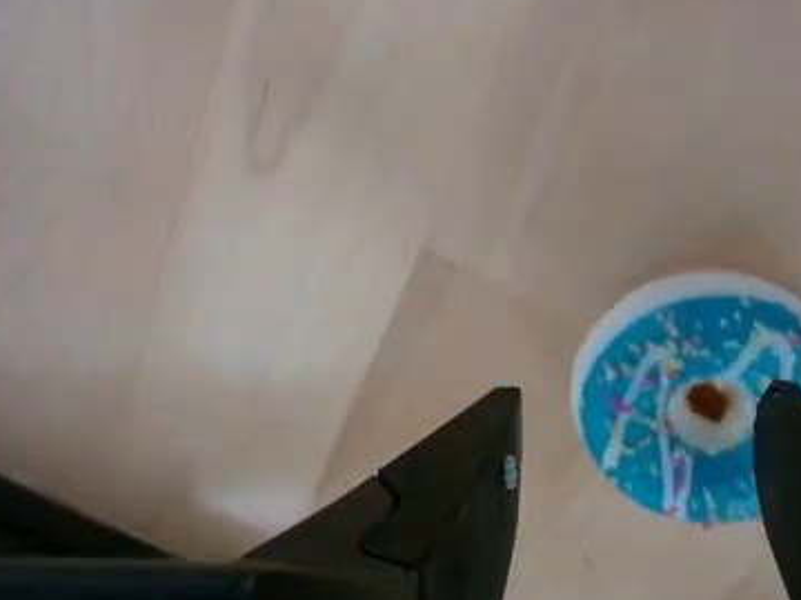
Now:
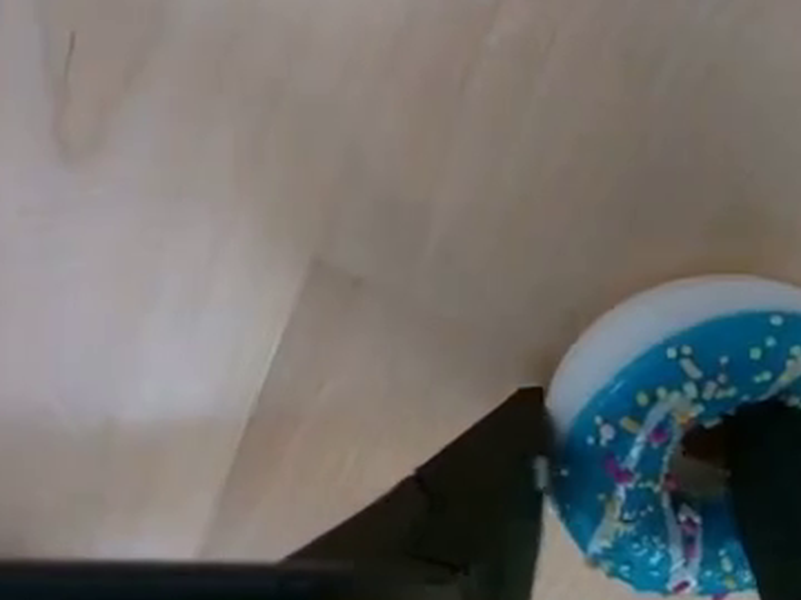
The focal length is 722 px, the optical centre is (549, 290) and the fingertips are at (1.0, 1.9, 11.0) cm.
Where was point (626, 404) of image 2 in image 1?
[623, 352]
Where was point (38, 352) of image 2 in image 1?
[218, 320]
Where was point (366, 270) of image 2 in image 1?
[460, 255]
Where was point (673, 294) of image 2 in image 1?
[671, 280]
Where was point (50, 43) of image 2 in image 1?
[251, 87]
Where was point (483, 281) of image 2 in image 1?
[544, 264]
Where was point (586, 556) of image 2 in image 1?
[601, 472]
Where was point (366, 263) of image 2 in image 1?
[460, 249]
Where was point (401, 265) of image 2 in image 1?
[485, 251]
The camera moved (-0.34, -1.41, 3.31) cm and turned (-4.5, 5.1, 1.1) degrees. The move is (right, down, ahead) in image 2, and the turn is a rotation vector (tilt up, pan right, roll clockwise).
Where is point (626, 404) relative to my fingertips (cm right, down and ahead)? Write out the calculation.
Match in image 1: (623, 352)
Lens distortion: small
Corrected for the turn = (623, 352) rotated by (4.5, -5.1, -1.1) degrees = (559, 294)
Shift in y = 294 - 404 = -110 px
Pixels from centre = 294 - 290 = 4 px
Depth = (focal length * move down - pixels from centre * move ahead) / shift = (722 * (-1.41) - 4 * 3.31) / (-110) = (-1018.02 - 13.24) / (-110) = -1031.26 / (-110) = 9.4 cm
Right of the camera = (x - centre x) * depth / focal length = (626 - 549) * 9.4 / 722 = 1.0 cm
Down from the camera = (y - centre y) * depth / focal length = (404 - 290) * 9.4 / 722 = 1.5 cm
From the fingertips = (right, down, depth) - fingertips = (1.0, 1.5, 9.4) - (1.0, 1.9, 11.0) = (0.0, -0.4, -1.6) cm
Between the fingers? yes
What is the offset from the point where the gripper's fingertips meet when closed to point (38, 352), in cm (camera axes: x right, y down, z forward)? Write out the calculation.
Match in image 1: (218, 320)
Lens distortion: small
Corrected for the turn = (218, 320) rotated by (4.5, -5.1, -1.1) degrees = (137, 271)
Shift in x = 137 - 38 = 99 px
Pixels from centre = 137 - 549 = -412 px
Depth = (focal length * move right - pixels from centre * move ahead) / shift = (722 * (-0.34) - (-412) * 3.31) / 99 = (-245.48 - (-1363.72)) / 99 = 1118.24 / 99 = 11.3 cm
Right of the camera = (x - centre x) * depth / focal length = (38 - 549) * 11.3 / 722 = -8.0 cm
Down from the camera = (y - centre y) * depth / focal length = (352 - 290) * 11.3 / 722 = 1.0 cm
From the fingertips = (right, down, depth) - fingertips = (-8.0, 1.0, 11.3) - (1.0, 1.9, 11.0) = (-9.0, -0.9, 0.3) cm
Between the fingers? no
